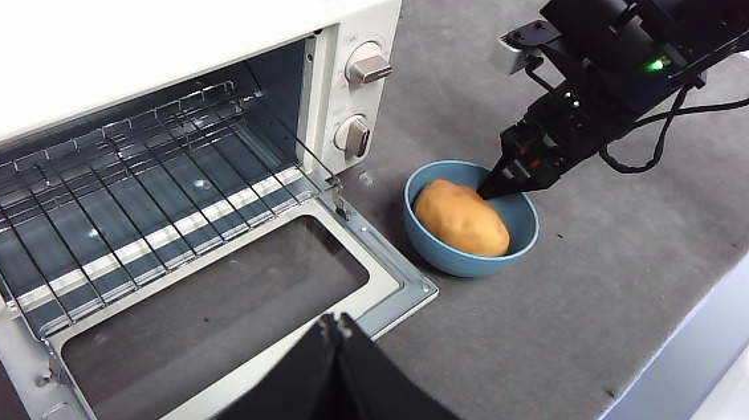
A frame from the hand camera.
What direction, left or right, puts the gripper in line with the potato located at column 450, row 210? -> Right.
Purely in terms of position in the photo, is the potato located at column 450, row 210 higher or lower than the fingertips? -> Higher.
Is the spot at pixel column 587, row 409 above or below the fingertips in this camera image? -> Below.
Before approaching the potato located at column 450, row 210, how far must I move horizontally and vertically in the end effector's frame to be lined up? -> Right 102 millimetres / down 116 millimetres.
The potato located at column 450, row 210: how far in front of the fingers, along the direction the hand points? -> Around 399 millimetres.
